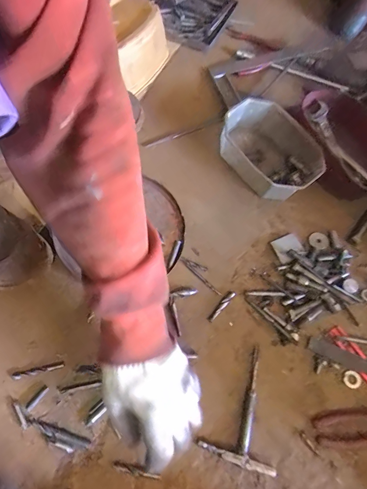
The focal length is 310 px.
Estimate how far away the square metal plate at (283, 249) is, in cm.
51.5
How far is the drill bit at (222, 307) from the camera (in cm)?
47.5
